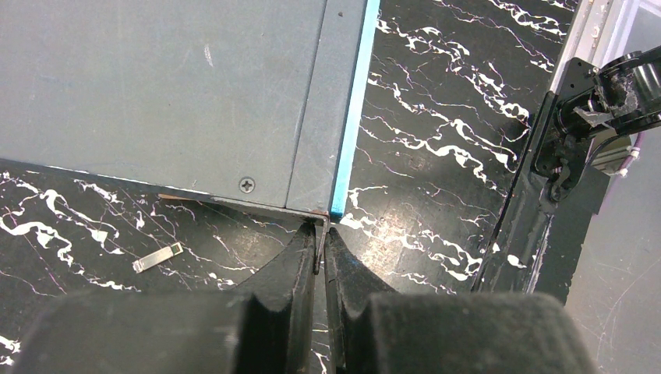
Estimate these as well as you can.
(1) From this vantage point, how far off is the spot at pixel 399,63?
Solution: Around 48.2cm.
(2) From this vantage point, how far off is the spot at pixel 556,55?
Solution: Around 51.5cm.
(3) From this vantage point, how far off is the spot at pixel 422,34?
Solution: Around 49.5cm.
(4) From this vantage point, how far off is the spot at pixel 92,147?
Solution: Around 11.6cm.
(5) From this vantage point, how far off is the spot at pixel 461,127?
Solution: Around 47.6cm.
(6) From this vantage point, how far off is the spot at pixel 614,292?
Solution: Around 45.9cm.
